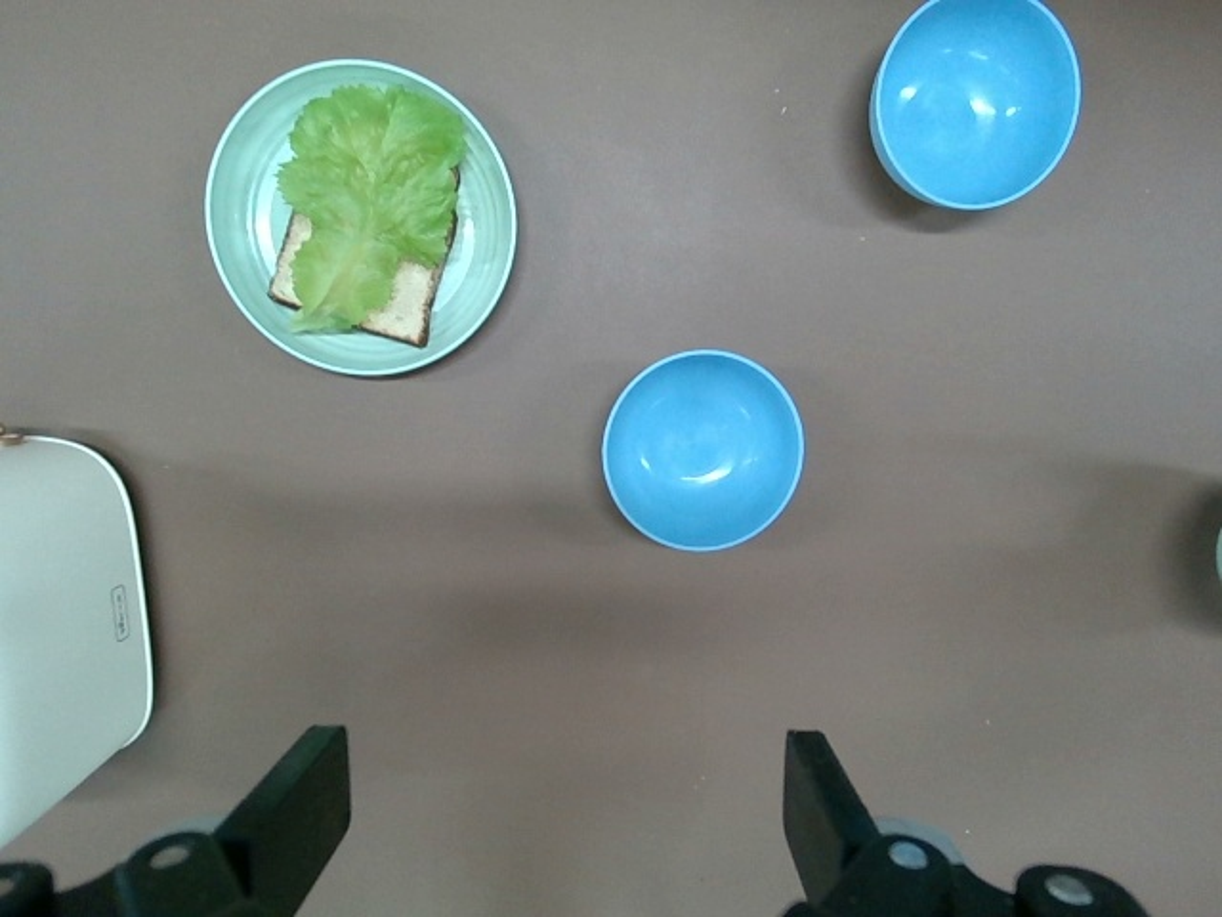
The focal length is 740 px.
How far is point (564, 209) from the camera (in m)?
0.513
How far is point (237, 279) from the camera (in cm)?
48.3
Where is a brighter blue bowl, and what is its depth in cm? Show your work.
Pixel: (701, 440)
Edges: (631, 522), (774, 379)
Size in pixels = sqrt((774 - 631)^2 + (522 - 379)^2) = 202 px
Actual size ≈ 13.6 cm
Depth = focal length * actual size / size in pixels = 740 * 13.6 / 202 = 49.8 cm
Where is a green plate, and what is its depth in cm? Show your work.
Pixel: (249, 211)
Edges: (246, 103), (474, 331)
Size in pixels = sqrt((474 - 246)^2 + (331 - 103)^2) = 322 px
Actual size ≈ 20.1 cm
Depth = focal length * actual size / size in pixels = 740 * 20.1 / 322 = 46.2 cm
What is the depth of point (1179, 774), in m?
0.612
